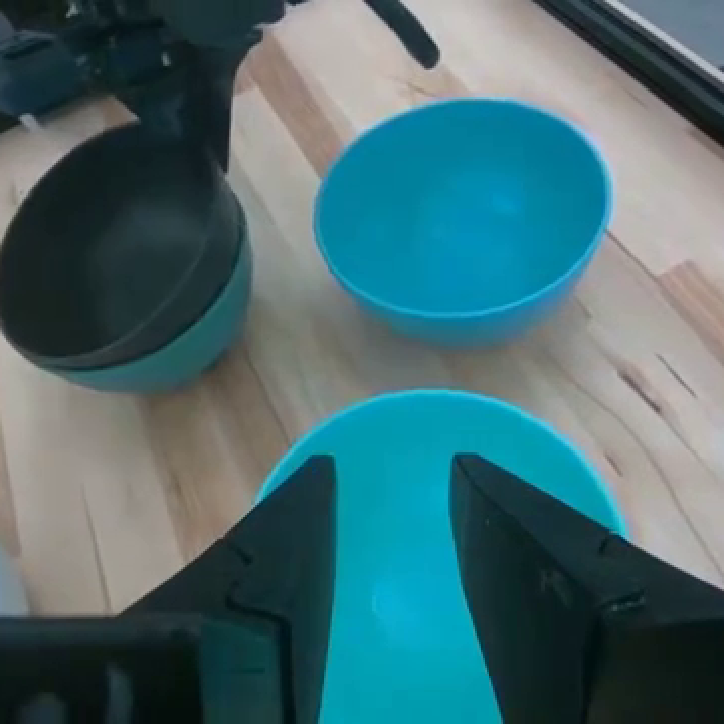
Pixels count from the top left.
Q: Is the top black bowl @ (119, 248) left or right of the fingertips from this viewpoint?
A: left
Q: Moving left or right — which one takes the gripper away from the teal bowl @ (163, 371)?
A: right
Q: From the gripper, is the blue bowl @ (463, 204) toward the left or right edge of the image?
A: right
